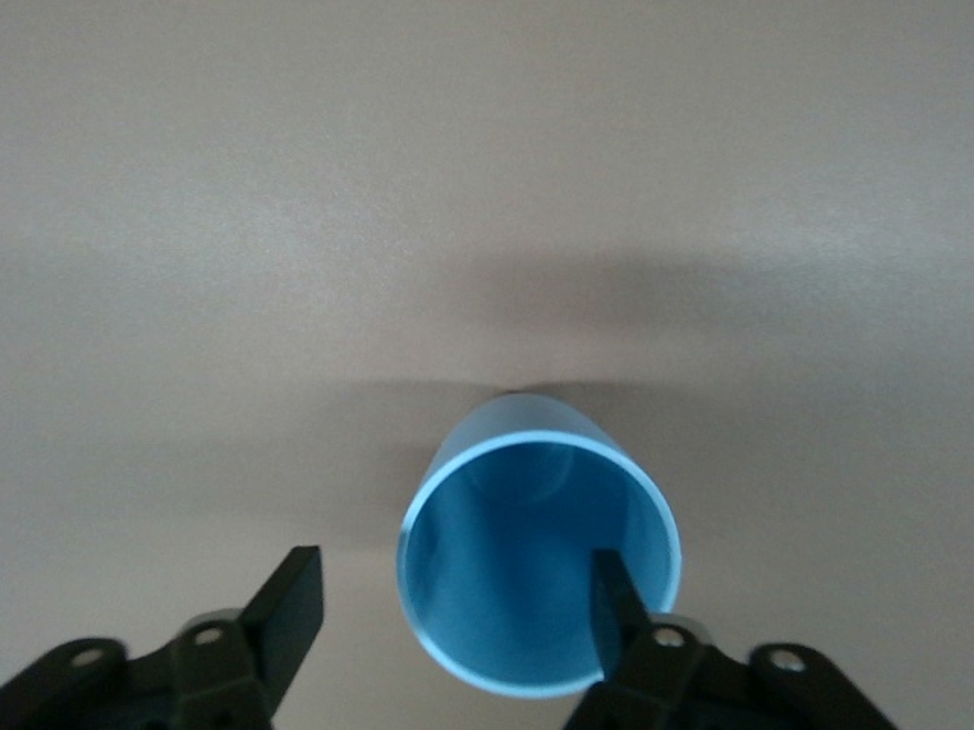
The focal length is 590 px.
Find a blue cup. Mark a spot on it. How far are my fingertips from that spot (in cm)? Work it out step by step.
Where the fingertips would meet: pixel (454, 594), depth ≈ 16.4 cm
Blue cup: pixel (528, 487), depth ≈ 24.9 cm
Ahead = object depth − fingertip depth = 24.9 − 16.4 = 8.5 cm
Right of the fingertips ≈ 2.6 cm
Down from the fingertips ≈ -1.3 cm
Total distance = √(ahead² + right² + down²) = √(8.5² + 2.6² + (-1.3)²) = 9.0 cm
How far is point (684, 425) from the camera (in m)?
0.247
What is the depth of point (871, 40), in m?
0.223
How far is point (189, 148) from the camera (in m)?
0.227
